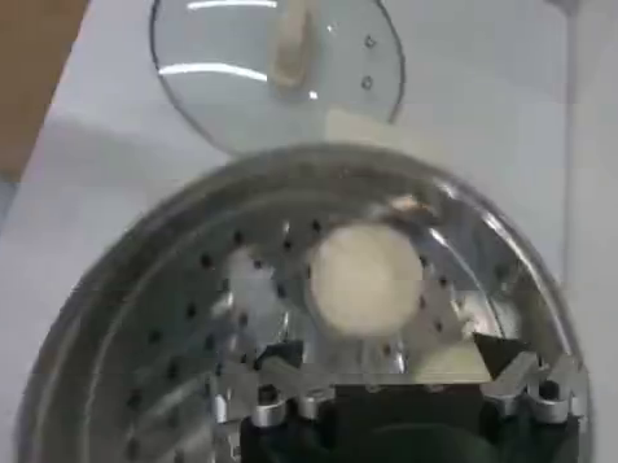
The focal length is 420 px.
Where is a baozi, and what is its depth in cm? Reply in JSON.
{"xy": [364, 275], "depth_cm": 25.1}
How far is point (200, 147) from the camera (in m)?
0.43
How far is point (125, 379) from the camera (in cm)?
24.2
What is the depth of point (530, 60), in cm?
60.1
